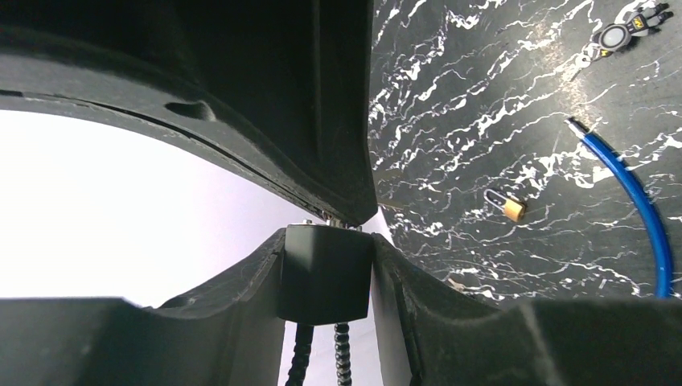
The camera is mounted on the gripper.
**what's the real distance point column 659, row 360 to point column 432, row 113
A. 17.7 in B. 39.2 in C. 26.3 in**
C

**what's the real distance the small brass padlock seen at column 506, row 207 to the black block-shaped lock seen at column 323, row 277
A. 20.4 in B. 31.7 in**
A

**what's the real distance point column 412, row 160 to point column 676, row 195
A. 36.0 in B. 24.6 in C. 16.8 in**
C

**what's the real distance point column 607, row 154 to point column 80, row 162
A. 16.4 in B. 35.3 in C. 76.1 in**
B

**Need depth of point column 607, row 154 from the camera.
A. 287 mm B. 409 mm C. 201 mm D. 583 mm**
B

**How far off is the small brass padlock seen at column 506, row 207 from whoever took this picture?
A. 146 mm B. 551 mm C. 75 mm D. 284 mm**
B

